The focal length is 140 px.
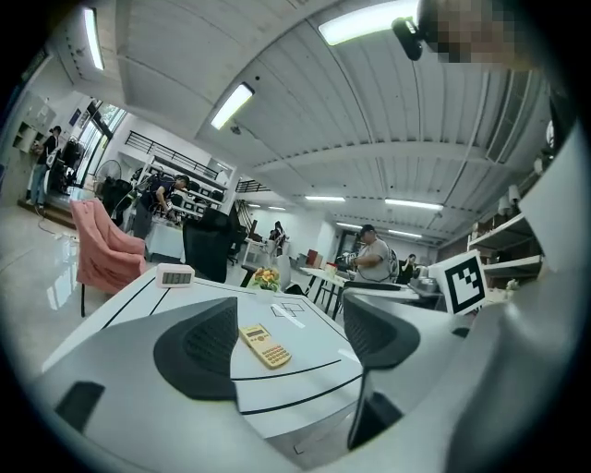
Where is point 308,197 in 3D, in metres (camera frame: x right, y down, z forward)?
(0.449, -1.035, 3.950)

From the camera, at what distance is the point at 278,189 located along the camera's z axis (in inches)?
186.79

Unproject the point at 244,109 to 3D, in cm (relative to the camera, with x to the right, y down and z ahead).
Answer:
(-81.8, -206.0, 179.6)

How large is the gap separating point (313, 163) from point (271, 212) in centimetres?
315.5

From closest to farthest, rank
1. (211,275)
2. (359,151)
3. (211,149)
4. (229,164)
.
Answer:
(211,275)
(359,151)
(211,149)
(229,164)

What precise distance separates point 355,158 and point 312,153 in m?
0.845

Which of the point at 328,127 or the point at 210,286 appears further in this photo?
the point at 328,127

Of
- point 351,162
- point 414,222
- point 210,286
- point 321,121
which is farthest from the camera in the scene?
point 414,222

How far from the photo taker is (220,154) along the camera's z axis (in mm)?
3175

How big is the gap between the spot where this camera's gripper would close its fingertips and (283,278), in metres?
1.426

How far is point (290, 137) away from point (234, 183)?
210.0 centimetres

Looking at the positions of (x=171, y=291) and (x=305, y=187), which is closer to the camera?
(x=171, y=291)

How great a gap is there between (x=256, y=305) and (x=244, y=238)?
125.54 inches

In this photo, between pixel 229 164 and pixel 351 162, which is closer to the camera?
pixel 351 162

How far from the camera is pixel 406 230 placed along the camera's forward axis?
4.216m

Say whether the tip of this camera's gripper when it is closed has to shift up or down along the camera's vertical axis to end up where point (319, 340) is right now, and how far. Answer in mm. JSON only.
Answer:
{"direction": "down", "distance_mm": 318}

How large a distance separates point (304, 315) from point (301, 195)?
4708 millimetres

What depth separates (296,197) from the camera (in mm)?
4930

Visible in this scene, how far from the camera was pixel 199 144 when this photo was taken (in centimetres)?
273.1

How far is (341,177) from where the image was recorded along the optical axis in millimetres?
3172

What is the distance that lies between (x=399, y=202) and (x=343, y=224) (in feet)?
8.240

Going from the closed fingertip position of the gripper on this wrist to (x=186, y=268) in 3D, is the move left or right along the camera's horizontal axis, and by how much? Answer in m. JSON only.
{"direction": "left", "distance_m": 0.413}

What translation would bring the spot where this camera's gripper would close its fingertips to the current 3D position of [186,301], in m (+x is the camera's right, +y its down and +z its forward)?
(-0.360, 0.173, 0.253)

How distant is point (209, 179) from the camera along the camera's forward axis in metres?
2.790

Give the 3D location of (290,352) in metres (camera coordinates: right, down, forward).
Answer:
(-0.008, 0.333, 0.317)

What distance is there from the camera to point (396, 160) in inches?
76.31

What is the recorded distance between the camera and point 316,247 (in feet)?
16.066
